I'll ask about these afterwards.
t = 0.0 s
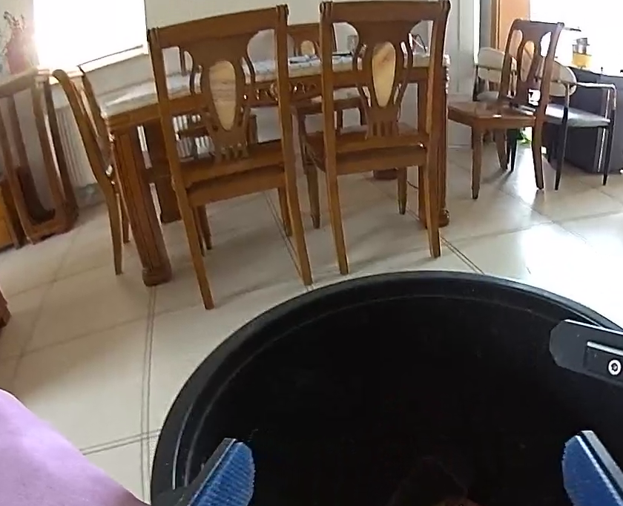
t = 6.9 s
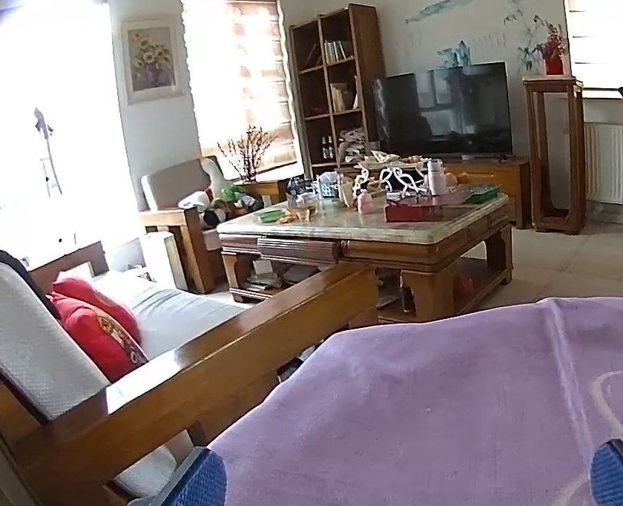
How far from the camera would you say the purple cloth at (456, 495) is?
0.20 m.

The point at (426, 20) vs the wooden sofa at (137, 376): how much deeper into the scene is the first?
2.84 m.

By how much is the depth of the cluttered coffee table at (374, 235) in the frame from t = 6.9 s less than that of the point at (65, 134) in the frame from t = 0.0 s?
1.07 m.

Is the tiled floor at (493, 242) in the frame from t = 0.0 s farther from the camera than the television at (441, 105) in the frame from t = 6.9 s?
No.

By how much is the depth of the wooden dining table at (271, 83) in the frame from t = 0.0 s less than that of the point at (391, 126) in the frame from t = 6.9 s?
2.32 m.

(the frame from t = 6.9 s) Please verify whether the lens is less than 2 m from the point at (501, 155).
No.

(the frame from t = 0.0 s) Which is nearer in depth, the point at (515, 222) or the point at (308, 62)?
The point at (308, 62).

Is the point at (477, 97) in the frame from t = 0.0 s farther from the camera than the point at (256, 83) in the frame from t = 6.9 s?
No.

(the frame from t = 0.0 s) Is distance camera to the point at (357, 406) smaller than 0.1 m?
No.

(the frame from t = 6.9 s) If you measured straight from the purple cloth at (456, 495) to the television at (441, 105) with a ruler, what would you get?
3.65 m.

